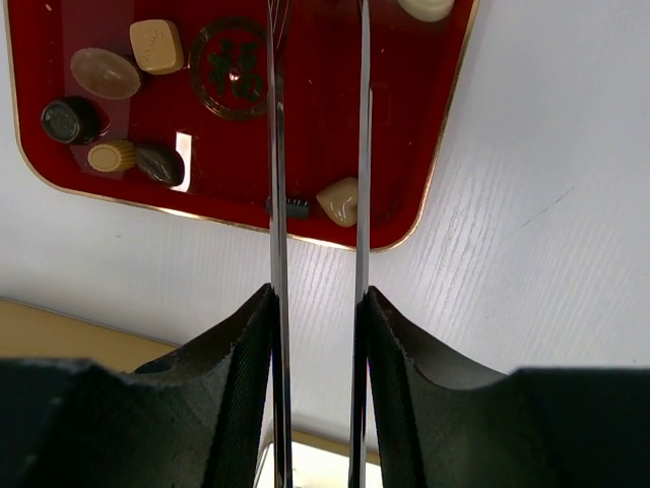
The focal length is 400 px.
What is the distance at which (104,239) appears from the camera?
0.268m

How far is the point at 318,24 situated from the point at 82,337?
0.843ft

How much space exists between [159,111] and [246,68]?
0.059m

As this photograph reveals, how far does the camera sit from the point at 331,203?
236 millimetres

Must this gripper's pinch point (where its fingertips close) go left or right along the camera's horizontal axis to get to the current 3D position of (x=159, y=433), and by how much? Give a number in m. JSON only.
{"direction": "left", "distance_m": 0.018}

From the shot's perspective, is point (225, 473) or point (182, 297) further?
point (182, 297)

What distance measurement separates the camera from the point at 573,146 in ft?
0.733

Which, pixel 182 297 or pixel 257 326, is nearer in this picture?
pixel 257 326

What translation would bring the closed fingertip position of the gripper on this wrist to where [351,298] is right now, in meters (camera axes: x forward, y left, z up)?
(0.116, -0.020, -0.019)

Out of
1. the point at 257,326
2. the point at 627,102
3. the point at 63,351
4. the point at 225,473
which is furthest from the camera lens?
the point at 63,351

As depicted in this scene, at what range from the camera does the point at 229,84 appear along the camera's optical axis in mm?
227

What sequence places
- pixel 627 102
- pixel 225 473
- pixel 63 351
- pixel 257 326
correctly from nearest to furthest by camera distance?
pixel 225 473 < pixel 257 326 < pixel 627 102 < pixel 63 351

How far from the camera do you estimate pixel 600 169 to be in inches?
8.90

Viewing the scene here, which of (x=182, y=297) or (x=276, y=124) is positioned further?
(x=182, y=297)

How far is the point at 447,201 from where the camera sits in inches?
9.42

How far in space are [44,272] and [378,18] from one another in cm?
27.8

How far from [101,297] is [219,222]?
0.114m

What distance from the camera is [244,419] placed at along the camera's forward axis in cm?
8.2

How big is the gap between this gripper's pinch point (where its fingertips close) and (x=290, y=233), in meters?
0.101

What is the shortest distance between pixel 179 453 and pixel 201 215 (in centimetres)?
20.8

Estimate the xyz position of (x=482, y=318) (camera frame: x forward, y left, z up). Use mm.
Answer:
(263, -104, -50)

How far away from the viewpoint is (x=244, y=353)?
0.084 meters

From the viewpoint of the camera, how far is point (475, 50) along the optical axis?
0.695ft

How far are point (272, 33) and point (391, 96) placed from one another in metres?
0.074

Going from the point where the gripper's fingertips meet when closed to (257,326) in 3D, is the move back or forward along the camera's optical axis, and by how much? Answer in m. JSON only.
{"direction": "back", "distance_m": 0.049}

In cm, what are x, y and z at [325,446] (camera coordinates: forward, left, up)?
(30.6, 0.1, -15.7)

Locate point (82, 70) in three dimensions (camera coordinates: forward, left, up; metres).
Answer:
(0.217, 0.134, 0.095)
